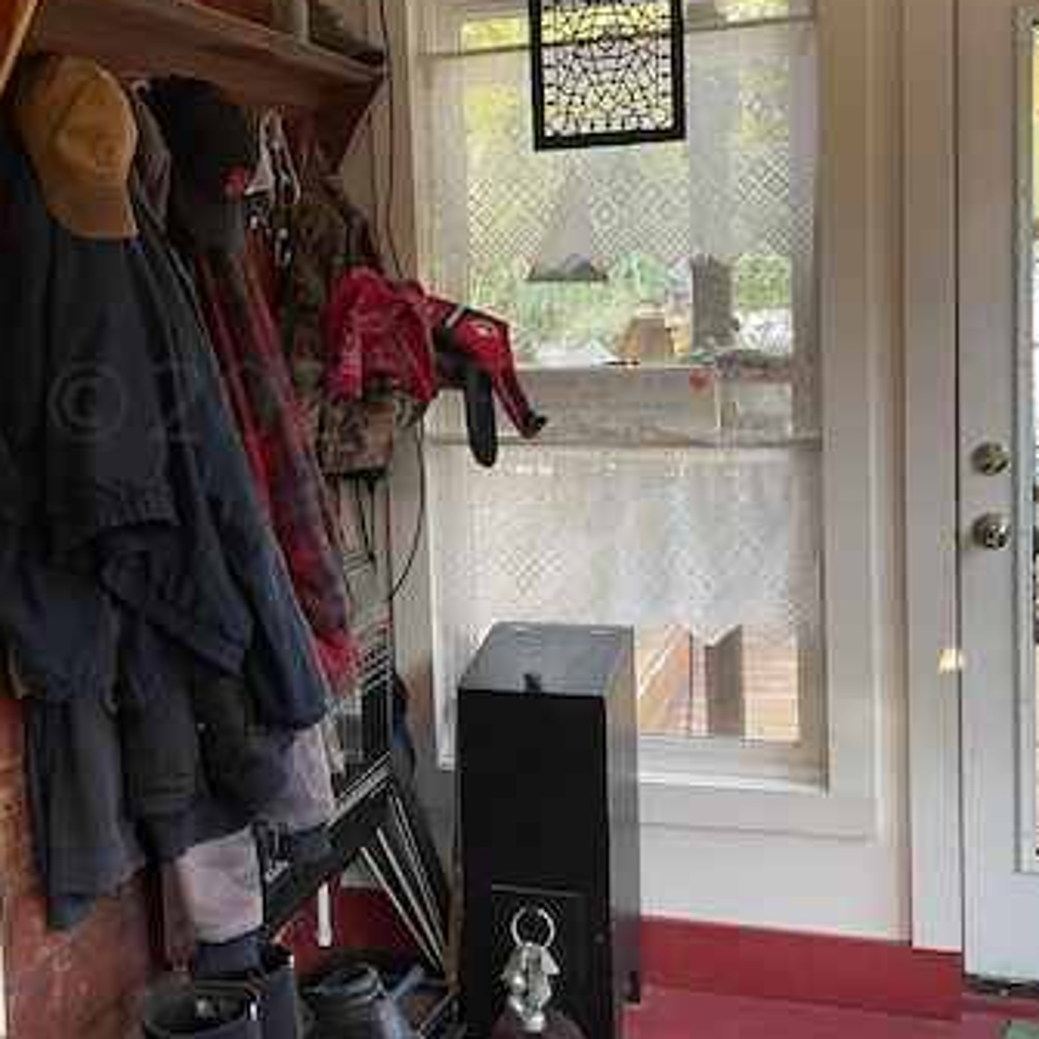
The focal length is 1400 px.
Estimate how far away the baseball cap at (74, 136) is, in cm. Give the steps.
Edges: (76, 55), (77, 239)
Physical size ≈ 23.0 cm
Apparent size = √((77 - 76)² + (239 - 55)²) = 184 px
Distance from the camera = focal length · physical size / apparent size = 1400 · 23.0 / 184 = 175.0 cm
